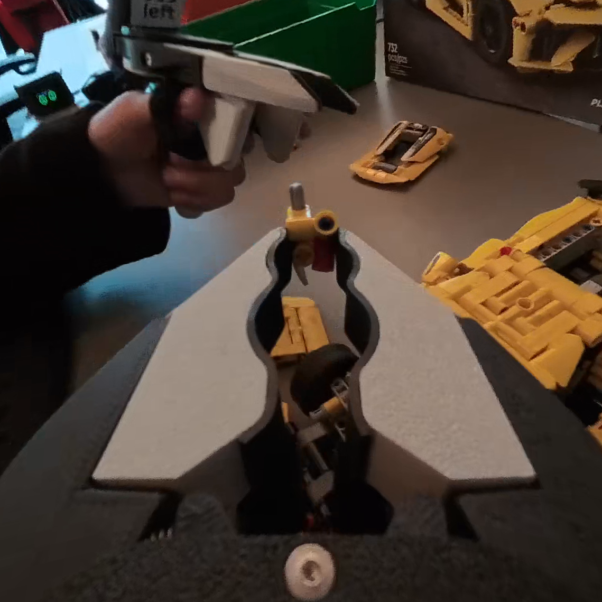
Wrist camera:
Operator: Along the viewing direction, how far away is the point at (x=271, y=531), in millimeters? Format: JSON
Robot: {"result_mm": 196}
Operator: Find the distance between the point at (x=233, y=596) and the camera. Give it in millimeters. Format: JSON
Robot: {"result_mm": 50}
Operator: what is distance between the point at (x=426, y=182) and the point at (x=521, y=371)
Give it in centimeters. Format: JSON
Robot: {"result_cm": 33.8}
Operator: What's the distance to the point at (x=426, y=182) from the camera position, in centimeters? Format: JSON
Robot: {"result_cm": 38.5}
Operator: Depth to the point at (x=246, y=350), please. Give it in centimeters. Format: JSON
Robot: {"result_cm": 8.8}
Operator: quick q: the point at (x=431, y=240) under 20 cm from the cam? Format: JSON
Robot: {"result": false}
